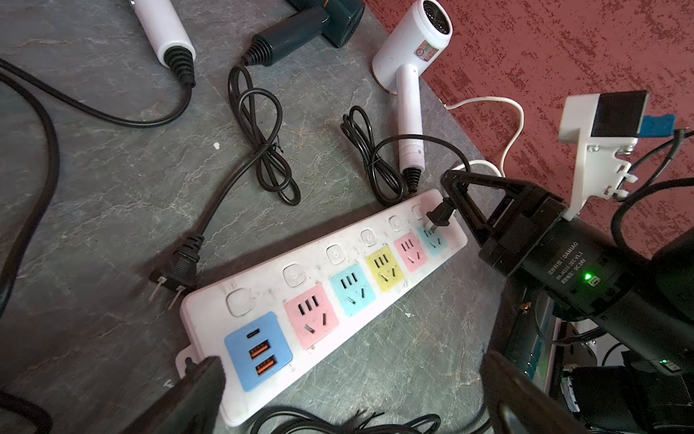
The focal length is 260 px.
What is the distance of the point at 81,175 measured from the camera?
0.191 m

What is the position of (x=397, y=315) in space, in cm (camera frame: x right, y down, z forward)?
(5.1, 9.5, 27.0)

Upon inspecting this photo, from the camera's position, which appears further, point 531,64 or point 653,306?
point 531,64

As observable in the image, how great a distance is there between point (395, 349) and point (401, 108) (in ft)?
0.946

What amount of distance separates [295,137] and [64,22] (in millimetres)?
210

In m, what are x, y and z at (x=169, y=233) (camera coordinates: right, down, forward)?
(-0.134, 0.011, 0.203)

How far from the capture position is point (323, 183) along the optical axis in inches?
11.64

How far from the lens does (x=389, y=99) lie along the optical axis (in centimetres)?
44.0

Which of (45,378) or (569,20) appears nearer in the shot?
(45,378)

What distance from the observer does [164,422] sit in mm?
68

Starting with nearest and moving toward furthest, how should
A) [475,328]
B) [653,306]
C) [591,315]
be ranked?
[653,306]
[591,315]
[475,328]

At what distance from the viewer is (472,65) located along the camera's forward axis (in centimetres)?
53.0

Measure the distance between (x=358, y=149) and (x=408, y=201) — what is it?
90 mm

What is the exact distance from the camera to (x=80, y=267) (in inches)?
6.70

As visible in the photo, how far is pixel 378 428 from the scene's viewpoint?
0.637 feet

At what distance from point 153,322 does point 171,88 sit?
0.200 m

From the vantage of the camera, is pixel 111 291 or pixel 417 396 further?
pixel 417 396

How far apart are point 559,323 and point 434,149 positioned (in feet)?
1.038

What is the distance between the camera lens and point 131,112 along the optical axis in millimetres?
226

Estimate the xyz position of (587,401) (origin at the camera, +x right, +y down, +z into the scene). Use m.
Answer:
(0.279, 0.199, 0.299)

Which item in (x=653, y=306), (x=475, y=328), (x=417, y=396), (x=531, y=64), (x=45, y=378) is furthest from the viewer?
(x=531, y=64)

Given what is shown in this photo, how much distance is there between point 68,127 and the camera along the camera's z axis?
0.199 meters

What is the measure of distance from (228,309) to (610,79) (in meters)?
0.617
